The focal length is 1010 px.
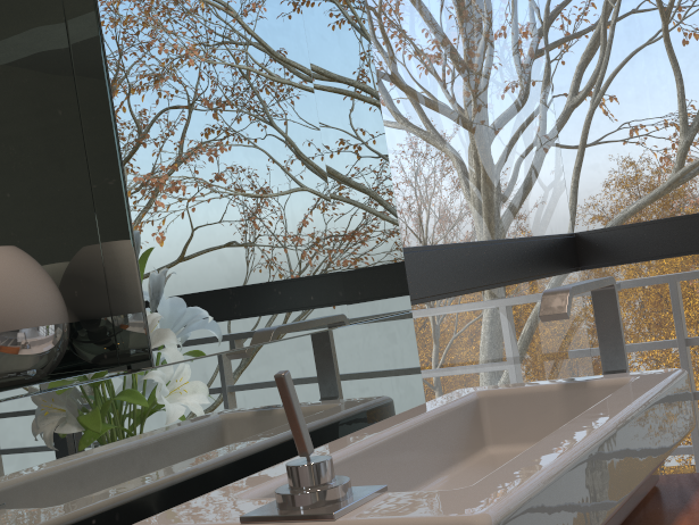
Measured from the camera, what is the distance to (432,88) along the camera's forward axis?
12.6 feet

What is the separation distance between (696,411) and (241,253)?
234 inches

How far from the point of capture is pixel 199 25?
1153 mm

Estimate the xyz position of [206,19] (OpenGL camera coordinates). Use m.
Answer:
(-0.16, 0.28, -1.17)

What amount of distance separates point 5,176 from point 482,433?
729mm

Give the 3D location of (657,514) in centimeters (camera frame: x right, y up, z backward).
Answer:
(37, -30, -118)

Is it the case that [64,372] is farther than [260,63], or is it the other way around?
[260,63]

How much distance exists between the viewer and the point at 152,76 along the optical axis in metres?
1.07

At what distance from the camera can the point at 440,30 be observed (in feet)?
38.1

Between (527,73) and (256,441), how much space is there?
13630 mm

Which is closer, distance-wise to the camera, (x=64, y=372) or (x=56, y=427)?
(x=56, y=427)

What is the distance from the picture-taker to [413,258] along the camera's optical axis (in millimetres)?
1631

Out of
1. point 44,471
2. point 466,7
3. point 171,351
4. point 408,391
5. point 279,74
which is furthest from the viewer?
point 466,7

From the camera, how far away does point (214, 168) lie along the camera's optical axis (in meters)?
1.14

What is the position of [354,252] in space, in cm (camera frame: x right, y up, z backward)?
(1, 1, -142)

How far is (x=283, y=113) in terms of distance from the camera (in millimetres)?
1280

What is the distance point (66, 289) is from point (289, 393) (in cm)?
35

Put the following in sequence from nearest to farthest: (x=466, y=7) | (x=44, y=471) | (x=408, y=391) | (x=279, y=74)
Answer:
1. (x=44, y=471)
2. (x=279, y=74)
3. (x=408, y=391)
4. (x=466, y=7)

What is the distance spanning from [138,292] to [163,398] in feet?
0.37

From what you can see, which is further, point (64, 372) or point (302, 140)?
point (302, 140)

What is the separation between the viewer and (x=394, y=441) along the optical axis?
1200mm

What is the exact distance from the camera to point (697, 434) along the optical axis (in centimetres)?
620

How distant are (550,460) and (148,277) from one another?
0.43 metres
